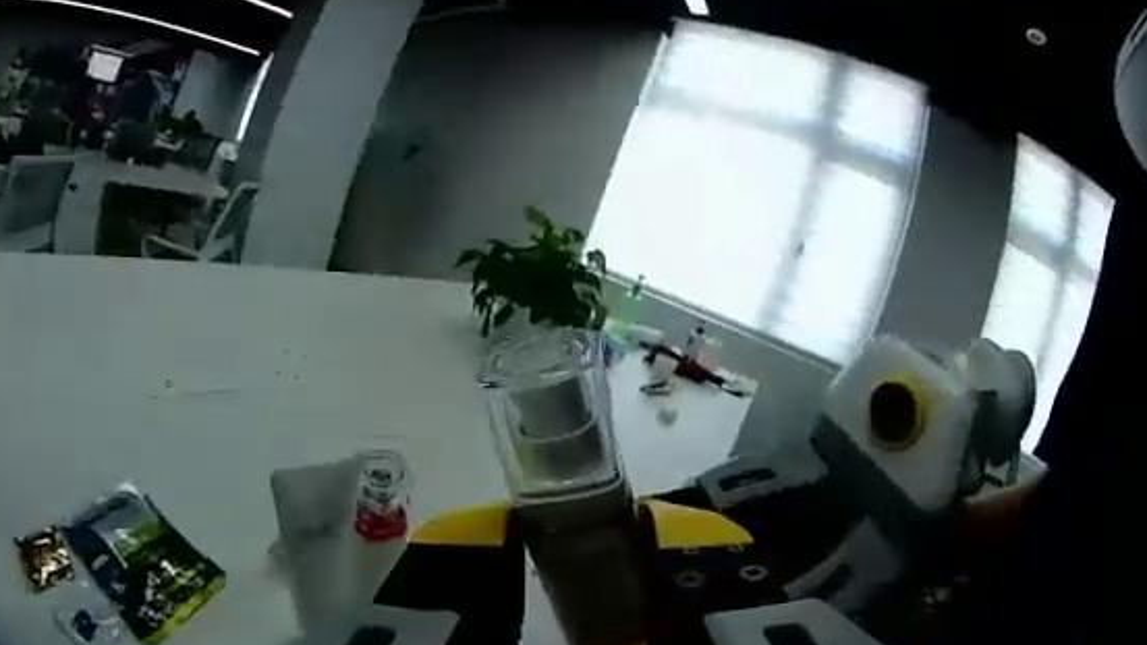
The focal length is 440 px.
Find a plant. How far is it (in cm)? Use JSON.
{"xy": [546, 278], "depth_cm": 105.7}
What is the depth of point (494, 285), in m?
1.076
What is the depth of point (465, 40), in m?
3.147
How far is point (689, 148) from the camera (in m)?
2.453
